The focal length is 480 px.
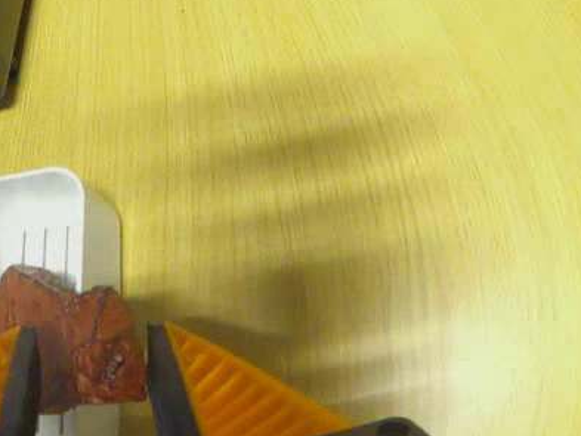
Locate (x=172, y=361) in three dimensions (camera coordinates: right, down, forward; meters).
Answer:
(-0.029, 0.046, 0.128)

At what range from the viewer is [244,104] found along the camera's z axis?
0.831ft

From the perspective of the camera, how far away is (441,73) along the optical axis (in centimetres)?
24.8

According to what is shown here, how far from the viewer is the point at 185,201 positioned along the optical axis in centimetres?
23.6

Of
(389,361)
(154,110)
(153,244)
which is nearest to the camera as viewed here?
(389,361)

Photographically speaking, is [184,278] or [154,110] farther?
[154,110]

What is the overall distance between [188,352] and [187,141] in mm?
149

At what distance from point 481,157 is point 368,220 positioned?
0.228 feet

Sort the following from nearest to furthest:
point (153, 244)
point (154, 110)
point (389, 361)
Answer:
point (389, 361)
point (153, 244)
point (154, 110)

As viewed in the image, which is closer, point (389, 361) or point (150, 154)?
point (389, 361)

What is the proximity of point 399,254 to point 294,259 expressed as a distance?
48 millimetres

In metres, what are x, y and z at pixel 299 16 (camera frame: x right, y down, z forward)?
(0.013, -0.134, 0.270)

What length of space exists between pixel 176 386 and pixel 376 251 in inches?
4.95

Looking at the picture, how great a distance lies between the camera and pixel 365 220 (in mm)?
225

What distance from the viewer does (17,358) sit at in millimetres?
114

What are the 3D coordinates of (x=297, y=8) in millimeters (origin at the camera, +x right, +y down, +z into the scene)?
(13, -142, 273)

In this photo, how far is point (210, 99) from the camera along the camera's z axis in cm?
25.6

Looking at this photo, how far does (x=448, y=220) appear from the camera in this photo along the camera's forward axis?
221 millimetres

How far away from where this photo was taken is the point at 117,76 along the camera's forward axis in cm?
26.9

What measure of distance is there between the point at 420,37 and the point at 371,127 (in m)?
0.07

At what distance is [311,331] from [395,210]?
0.07 meters

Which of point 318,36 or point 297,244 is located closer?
point 297,244

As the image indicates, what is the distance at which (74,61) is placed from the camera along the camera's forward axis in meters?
0.28
